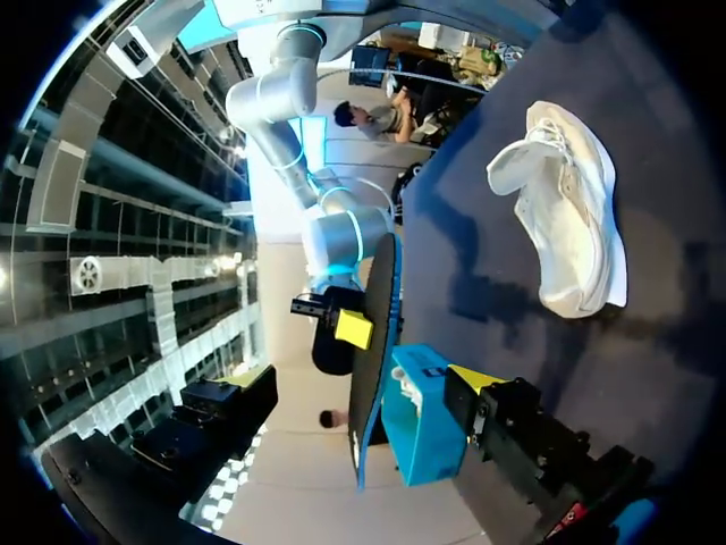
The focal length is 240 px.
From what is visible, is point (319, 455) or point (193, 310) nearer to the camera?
point (319, 455)

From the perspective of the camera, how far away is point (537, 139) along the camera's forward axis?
0.18 m

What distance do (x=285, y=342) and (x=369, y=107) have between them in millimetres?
2780

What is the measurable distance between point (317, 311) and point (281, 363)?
2776 millimetres

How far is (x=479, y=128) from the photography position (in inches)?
16.73

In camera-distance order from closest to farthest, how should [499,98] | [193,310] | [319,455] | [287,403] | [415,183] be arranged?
1. [499,98]
2. [415,183]
3. [319,455]
4. [287,403]
5. [193,310]

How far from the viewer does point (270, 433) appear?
79.16 inches

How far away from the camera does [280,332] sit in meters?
2.58

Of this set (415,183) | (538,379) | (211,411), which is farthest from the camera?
(415,183)

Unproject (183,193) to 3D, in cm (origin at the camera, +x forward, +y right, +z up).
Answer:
(421.2, -414.4, 197.2)

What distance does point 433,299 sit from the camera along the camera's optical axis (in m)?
0.74

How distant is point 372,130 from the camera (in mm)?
1760

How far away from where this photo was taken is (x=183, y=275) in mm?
4516

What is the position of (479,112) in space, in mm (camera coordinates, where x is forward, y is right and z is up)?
(410, 275, 383)

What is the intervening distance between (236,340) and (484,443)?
8.19 m

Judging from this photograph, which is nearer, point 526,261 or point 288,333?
point 526,261

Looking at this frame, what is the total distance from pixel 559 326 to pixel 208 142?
7.45 m

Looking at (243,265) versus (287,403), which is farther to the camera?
(243,265)

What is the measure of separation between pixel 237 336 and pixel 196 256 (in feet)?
9.73

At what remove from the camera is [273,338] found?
260.2 centimetres

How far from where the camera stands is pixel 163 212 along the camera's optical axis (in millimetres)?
3947

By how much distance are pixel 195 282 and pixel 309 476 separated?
5.52 metres

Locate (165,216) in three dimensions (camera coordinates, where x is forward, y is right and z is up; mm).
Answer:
(4021, -4504, 1423)
